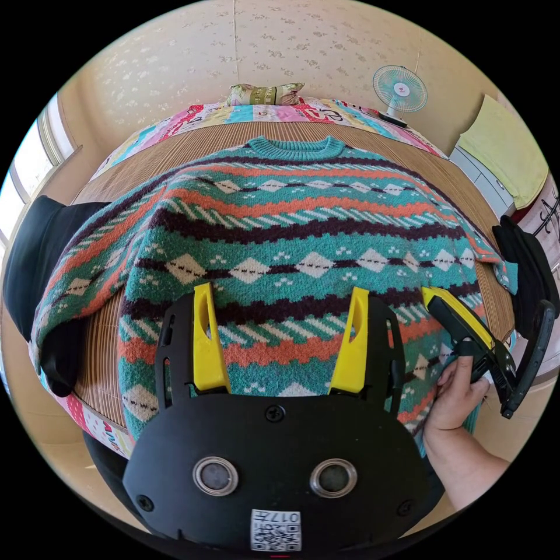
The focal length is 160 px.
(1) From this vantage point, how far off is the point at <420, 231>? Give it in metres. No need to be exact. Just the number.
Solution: 0.24
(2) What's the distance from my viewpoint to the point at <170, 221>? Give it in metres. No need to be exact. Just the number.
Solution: 0.19
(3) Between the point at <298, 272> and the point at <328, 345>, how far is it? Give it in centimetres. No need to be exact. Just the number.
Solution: 10
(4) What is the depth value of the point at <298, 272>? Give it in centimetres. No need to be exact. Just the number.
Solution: 22
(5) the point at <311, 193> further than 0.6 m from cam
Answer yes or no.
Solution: No
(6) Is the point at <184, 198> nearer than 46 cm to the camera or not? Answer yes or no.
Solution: Yes
